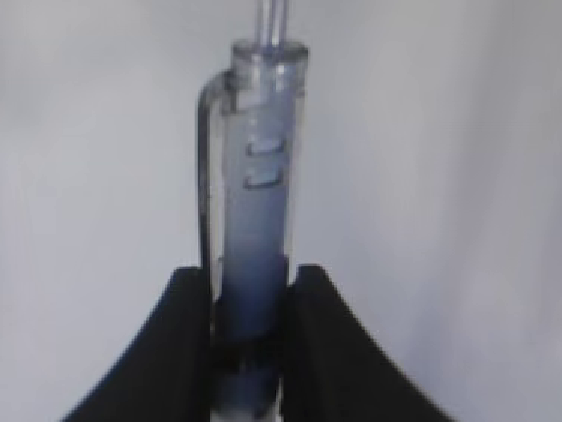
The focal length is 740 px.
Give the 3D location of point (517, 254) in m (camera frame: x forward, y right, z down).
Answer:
(0.250, 0.078, 0.014)

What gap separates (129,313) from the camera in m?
0.266

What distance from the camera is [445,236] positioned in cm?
25.0

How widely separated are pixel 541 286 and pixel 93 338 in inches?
6.12

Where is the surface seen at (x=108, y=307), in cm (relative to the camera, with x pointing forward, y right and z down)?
(26.6, -6.1, 3.4)

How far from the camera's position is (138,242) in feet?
0.851

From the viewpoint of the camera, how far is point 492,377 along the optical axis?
261 millimetres

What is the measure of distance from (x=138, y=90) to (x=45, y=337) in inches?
3.82

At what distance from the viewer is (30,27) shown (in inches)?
9.57

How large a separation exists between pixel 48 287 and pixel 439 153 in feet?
0.474

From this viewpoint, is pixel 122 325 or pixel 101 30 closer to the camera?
pixel 101 30

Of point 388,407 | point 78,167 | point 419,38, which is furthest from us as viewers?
point 78,167

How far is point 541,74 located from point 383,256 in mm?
78

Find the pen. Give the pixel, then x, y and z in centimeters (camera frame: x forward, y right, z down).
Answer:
(260, 147), at (10.0, -0.3, -0.9)

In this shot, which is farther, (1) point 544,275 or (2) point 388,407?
(1) point 544,275

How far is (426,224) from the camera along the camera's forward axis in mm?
250

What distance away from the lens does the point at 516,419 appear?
10.39 inches

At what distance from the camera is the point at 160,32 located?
0.788ft
